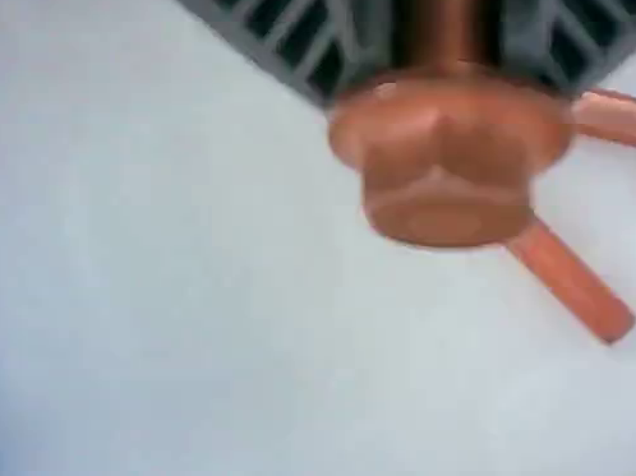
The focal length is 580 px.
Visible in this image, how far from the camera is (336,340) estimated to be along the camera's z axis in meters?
0.251

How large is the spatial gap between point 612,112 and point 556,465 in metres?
0.148

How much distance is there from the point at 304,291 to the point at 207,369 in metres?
0.056

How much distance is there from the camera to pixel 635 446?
9.66 inches

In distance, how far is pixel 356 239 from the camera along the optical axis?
0.248 m

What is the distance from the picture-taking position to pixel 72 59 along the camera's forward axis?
10.01 inches

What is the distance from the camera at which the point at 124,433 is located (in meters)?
0.257

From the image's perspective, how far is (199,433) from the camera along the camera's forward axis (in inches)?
10.05

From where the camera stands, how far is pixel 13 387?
0.849 feet

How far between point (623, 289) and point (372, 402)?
0.114m

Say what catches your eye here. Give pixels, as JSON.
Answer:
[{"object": "copper bolt", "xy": [447, 163]}]

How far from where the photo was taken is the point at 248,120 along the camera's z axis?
249 millimetres

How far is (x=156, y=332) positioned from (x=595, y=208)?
0.194 metres

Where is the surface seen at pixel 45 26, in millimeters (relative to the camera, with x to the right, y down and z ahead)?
(-121, -94, 255)

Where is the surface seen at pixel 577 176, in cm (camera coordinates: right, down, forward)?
(10.6, -2.5, 24.2)
